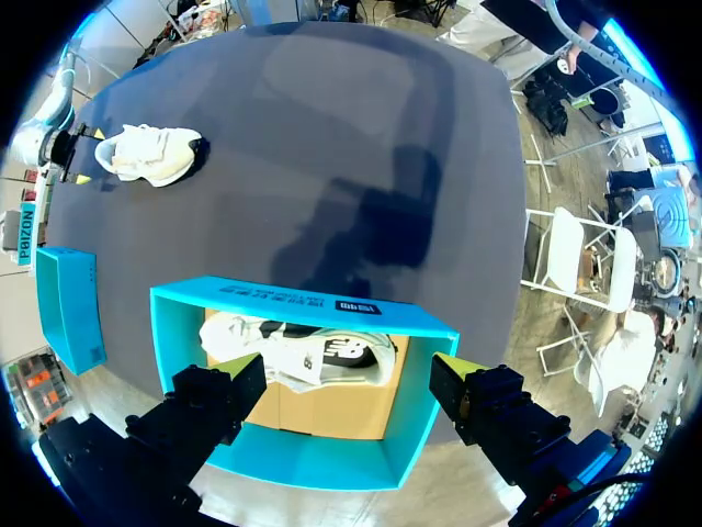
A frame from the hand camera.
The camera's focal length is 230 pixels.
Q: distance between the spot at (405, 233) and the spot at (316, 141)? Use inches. 8.4
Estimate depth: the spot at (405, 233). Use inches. 14.3
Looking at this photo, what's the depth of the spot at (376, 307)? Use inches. 12.0
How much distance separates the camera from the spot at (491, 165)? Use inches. 14.3
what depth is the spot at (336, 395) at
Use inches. 14.5
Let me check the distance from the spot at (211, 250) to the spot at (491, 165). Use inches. 21.5
